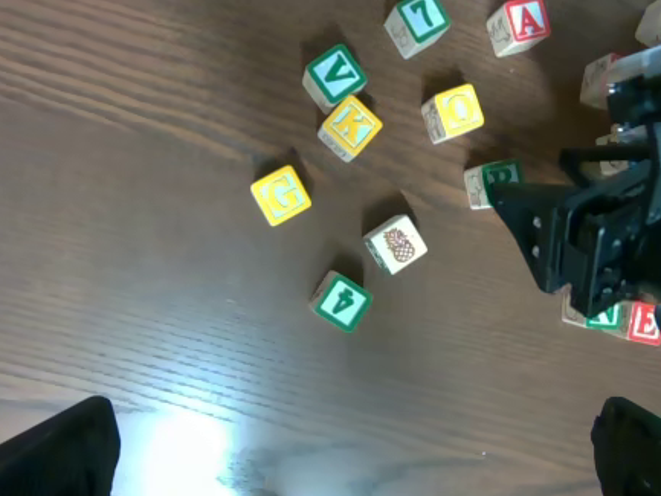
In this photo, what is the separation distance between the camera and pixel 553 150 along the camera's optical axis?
0.38 metres

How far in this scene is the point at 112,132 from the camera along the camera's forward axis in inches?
13.06

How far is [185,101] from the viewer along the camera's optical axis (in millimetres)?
338

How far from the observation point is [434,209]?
0.36 m

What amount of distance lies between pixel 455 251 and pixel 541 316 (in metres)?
0.09

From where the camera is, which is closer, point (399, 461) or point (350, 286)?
point (350, 286)

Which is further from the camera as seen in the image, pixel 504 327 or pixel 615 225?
pixel 504 327

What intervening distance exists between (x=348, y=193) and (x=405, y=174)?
4.4cm

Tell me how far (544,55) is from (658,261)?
207 mm

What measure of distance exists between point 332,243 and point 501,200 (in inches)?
4.69

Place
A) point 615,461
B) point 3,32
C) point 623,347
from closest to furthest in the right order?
point 615,461 < point 3,32 < point 623,347

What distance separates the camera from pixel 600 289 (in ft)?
0.85

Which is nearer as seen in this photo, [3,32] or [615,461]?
[615,461]

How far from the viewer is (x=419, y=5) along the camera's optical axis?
0.33 meters

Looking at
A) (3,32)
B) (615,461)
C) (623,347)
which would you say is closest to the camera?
(615,461)

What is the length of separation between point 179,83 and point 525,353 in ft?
1.05

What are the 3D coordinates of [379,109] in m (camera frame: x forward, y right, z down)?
(0.357, 0.036, -0.100)

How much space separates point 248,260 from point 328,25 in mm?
175

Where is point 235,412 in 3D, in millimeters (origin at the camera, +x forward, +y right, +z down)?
(348, -66, 115)

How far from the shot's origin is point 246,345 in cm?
34.8

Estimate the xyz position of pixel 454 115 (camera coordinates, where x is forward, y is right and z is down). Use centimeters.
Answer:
(33.5, 8.4, -9.0)

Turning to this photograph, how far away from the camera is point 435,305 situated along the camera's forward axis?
1.205ft

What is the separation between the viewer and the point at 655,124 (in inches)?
8.47
